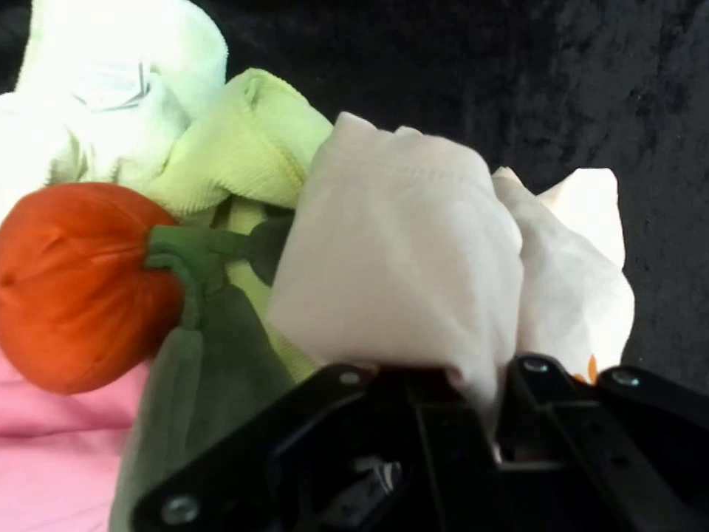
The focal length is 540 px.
depth reading for the spot at (68, 483): 0.22m
further back: the spot at (97, 287) or the spot at (218, 80): The spot at (218, 80)
estimated 3D distance, the spot at (251, 285) to the spot at (97, 287): 0.06m
the spot at (196, 286) distance from lens: 0.21m
the spot at (136, 39) depth (from camera): 0.27m
estimated depth of the spot at (546, 144): 0.35m
the spot at (251, 285) depth estimate: 0.22m
